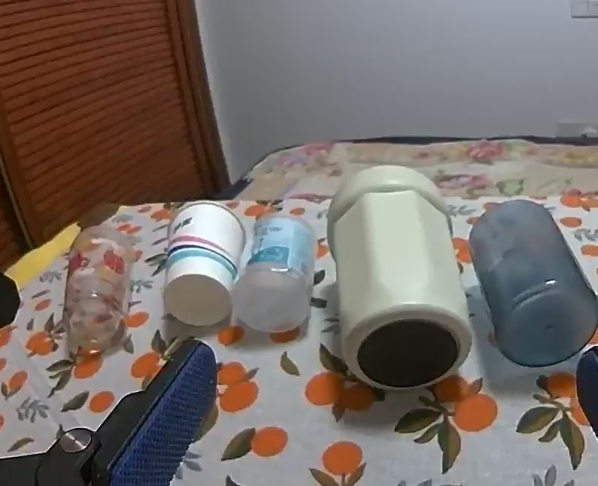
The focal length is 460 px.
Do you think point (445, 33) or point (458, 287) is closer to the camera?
Point (458, 287)
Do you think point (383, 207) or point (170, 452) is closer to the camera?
Point (170, 452)
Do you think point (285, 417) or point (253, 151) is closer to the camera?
Point (285, 417)
